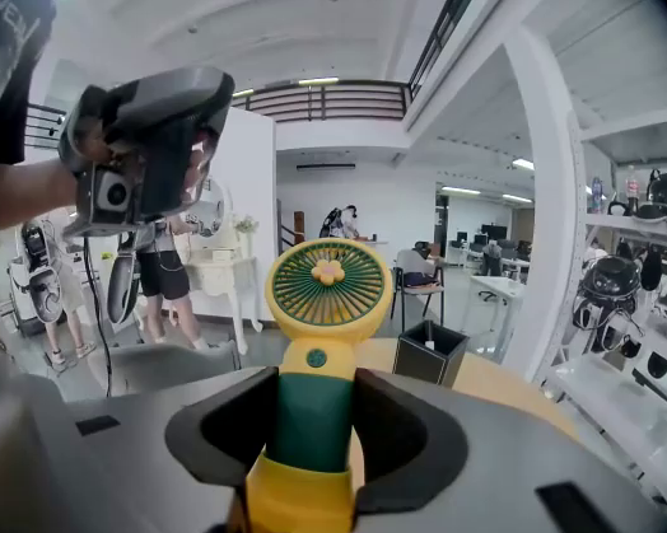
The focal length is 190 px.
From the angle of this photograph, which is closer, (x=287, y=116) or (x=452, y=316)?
(x=452, y=316)

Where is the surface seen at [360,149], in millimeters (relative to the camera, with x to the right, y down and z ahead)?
(482, -1962, 3013)

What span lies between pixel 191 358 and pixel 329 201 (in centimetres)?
411.2

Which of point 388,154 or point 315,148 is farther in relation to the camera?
point 388,154

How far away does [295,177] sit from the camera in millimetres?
4037

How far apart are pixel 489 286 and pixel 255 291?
240.8cm

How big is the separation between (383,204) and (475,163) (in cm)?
216.4

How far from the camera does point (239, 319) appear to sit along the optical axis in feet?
4.690

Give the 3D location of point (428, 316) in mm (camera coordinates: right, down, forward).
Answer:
(1168, 593, 2227)

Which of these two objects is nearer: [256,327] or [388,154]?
[256,327]

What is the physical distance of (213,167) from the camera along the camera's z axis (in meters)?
1.580

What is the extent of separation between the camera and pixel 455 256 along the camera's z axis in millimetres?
5210

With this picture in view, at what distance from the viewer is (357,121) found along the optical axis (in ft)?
9.123

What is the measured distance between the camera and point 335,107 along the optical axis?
280.7cm

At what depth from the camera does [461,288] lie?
3621 millimetres

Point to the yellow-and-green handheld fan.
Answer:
[327, 291]

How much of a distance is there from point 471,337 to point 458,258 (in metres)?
3.968

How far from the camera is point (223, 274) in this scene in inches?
52.63
